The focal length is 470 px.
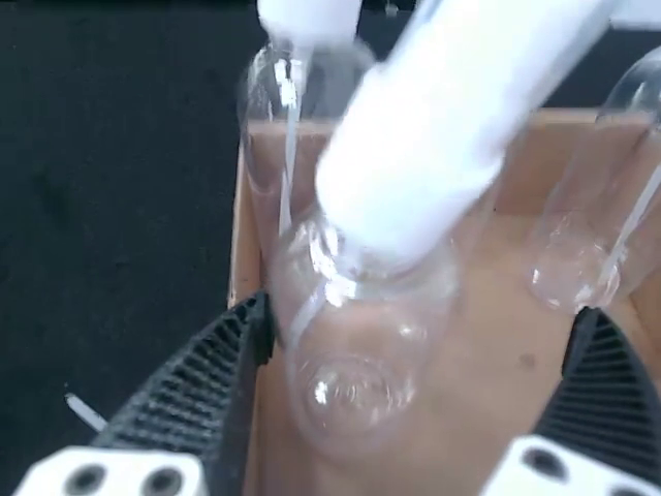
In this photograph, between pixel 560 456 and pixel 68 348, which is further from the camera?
pixel 68 348

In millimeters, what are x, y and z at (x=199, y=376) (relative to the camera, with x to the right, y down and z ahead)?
(-26, 28, 98)

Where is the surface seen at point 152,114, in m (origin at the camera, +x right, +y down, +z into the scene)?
(-0.091, -0.068, 0.248)

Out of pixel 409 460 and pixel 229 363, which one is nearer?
pixel 229 363

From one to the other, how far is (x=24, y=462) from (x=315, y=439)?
9.8cm

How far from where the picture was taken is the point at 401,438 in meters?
0.160

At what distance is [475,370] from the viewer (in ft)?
0.554

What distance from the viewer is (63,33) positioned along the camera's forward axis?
29.4cm

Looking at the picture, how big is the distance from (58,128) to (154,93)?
0.052 metres

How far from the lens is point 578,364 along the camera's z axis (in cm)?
9.8

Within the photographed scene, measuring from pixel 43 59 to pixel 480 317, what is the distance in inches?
11.11

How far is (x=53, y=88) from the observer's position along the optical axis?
0.861ft

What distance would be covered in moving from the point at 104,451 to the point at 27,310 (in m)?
0.134

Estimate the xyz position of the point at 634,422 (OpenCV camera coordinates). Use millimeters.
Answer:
(54, 31, 81)

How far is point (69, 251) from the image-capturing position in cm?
20.0

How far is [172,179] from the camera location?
222 millimetres

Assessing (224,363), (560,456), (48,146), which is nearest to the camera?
(560,456)

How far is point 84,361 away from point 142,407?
9.9 cm

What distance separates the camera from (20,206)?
216 mm

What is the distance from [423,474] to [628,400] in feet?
0.281

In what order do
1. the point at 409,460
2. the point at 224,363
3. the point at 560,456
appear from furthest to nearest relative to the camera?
the point at 409,460 → the point at 224,363 → the point at 560,456

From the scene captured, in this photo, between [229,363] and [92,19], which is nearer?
[229,363]

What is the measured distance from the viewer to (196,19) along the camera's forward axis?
30.1cm
